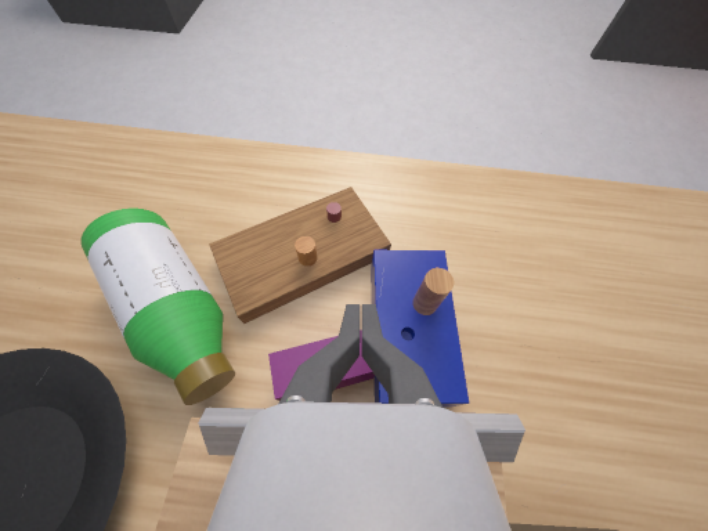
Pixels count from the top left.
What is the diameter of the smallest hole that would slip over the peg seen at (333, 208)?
1.1 centimetres
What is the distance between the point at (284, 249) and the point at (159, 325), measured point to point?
9.6 centimetres
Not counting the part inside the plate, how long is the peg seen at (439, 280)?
3.6 centimetres
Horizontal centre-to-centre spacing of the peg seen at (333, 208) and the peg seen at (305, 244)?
4.2 centimetres
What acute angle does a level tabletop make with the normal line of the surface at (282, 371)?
90°
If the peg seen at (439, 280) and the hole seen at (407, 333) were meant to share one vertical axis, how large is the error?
2.4 centimetres
